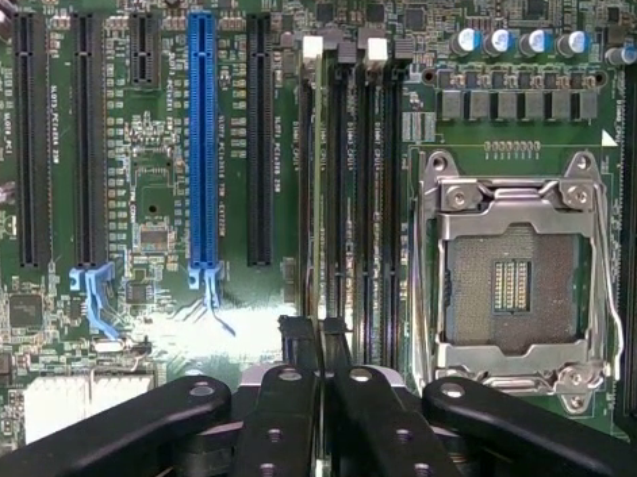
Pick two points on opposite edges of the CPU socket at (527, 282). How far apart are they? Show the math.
Actual size ≈ 7.9 cm
Edges: (410, 280), (611, 284)
Apparent size = √((611 - 410)² + (284 - 280)²) = 201 px
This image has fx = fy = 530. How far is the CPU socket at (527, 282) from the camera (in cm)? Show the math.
Depth = focal length × actual size / apparent size = 530 × 7.9 / 201 = 20.8 cm
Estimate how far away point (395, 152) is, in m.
0.199
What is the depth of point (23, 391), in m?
0.198
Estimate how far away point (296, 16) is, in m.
0.196
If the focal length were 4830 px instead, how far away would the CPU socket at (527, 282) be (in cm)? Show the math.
Depth = focal length × actual size / apparent size = 4830 × 7.9 / 201 = 189.8 cm
